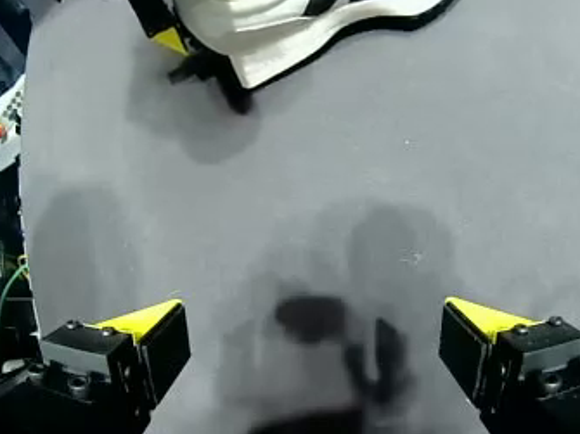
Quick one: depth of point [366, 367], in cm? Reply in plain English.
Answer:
In camera coordinates, point [366, 367] has a depth of 23.0 cm.
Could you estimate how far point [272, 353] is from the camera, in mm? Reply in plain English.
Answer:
The estimated depth of point [272, 353] from the camera is 242 mm.
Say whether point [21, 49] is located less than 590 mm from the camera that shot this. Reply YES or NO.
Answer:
NO
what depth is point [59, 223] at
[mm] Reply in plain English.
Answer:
The z-distance from the camera to point [59, 223] is 291 mm.
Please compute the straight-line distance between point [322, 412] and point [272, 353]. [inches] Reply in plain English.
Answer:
The estimated distance from point [272, 353] to point [322, 412] is 2.2 in.
